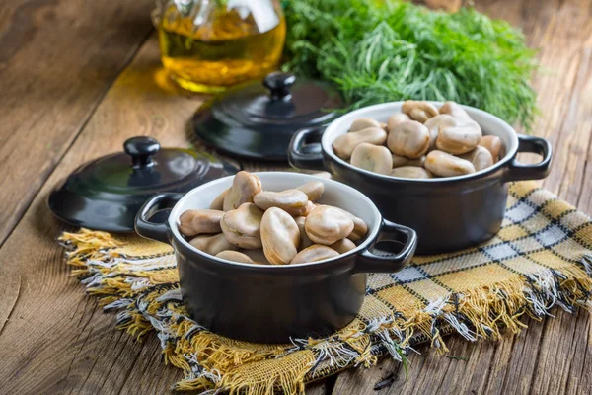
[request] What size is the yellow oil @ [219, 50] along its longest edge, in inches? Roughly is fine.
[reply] Approx. 3 in.
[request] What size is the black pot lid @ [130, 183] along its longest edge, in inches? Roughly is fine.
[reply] Approx. 4 in.
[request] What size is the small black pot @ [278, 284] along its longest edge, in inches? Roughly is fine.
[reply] Approx. 5 in.
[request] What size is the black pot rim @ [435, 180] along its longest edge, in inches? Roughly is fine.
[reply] Approx. 4 in.
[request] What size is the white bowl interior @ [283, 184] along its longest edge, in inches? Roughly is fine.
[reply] Approx. 4 in.
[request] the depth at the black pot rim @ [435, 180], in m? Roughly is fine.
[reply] Approx. 0.66 m.
